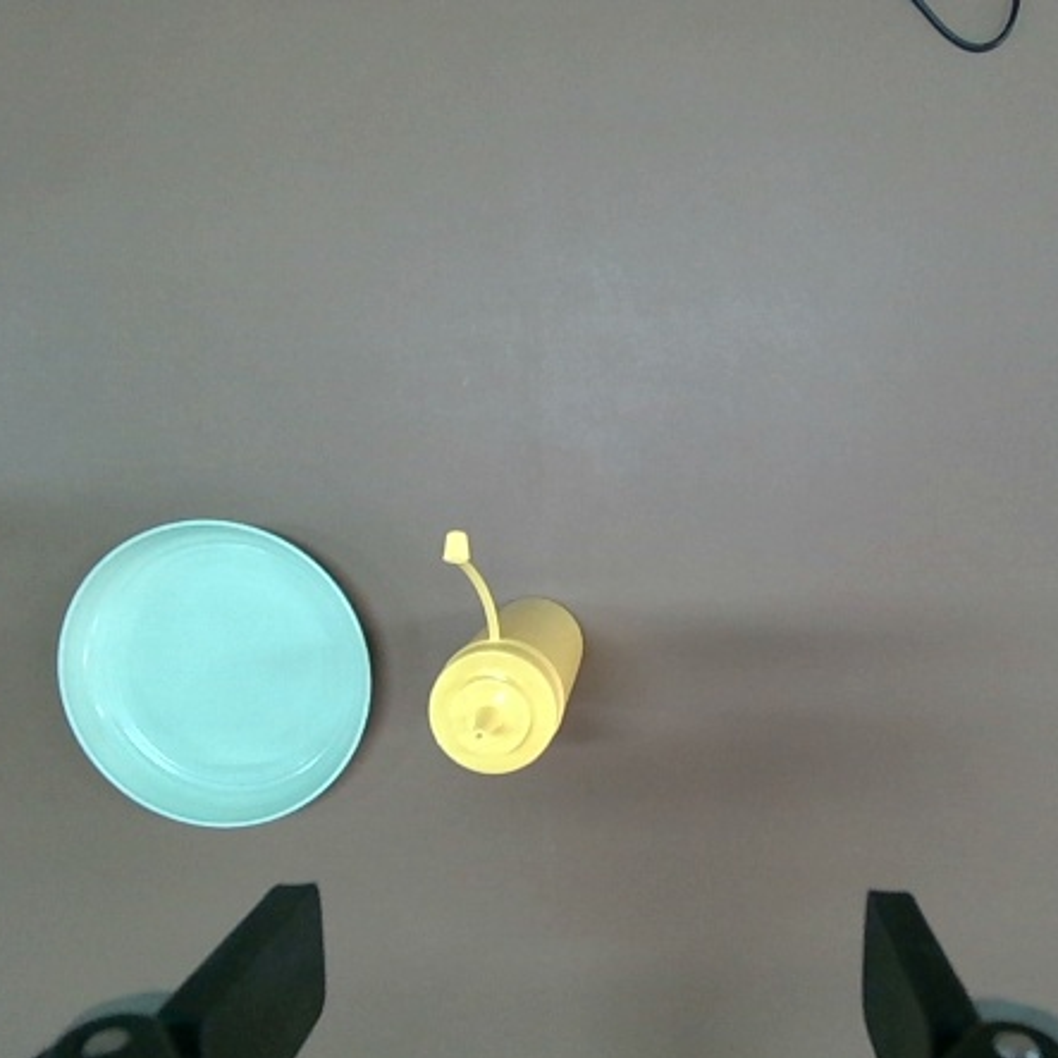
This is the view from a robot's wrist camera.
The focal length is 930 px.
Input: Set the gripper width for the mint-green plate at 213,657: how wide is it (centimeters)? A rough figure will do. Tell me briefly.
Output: Approximately 19 cm.
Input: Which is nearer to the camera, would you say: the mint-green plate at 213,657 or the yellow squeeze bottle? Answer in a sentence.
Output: The yellow squeeze bottle is closer to the camera.
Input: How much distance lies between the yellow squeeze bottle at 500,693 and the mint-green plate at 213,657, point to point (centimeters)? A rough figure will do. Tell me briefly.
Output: Best guess: 27 cm.
